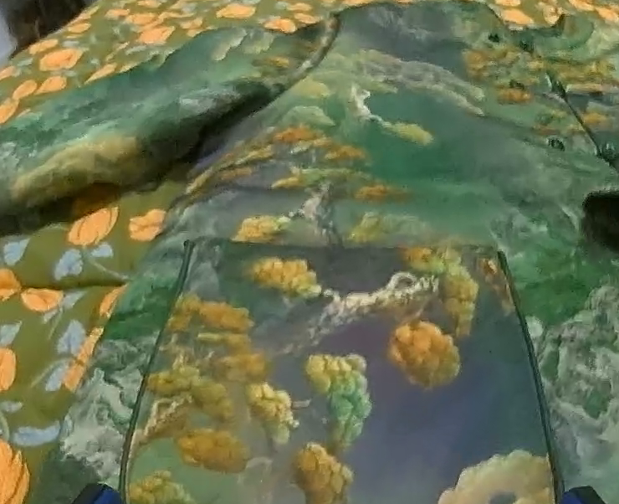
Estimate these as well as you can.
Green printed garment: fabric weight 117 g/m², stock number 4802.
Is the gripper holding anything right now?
Nothing that can be seen.
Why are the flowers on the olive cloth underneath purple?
They aren't purple; they're orange.
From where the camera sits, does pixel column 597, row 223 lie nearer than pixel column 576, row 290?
no
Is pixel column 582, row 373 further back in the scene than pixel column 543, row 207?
no
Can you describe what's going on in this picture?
A green garment with a painterly print of clouds and golden, tree-like clusters is spread out, with a large piped panel like a patch pocket at the front. Beneath it is an olive cloth patterned with orange flowers and grey-blue leaves. The blue tips of the gripper just show at the bottom corners.
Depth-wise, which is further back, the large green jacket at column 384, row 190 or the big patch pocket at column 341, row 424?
the large green jacket
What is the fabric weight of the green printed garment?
The green printed garment's fabric weight is 117 g/m².
